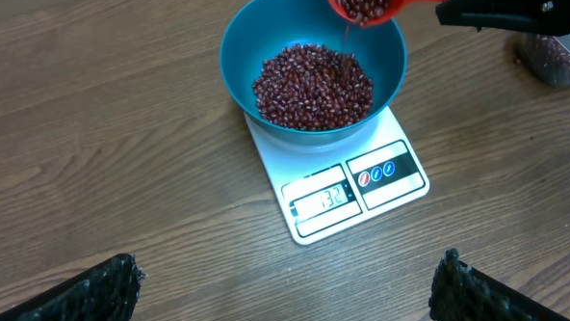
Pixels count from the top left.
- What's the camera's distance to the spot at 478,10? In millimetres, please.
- ~214 mm.
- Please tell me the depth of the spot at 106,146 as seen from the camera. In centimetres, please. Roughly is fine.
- ~37 cm.
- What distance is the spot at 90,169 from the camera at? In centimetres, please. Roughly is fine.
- ~36 cm.
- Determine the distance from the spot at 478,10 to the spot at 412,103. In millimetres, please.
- ~164 mm.
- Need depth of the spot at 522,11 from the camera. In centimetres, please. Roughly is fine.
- ~20 cm.
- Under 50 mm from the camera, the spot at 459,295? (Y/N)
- N.
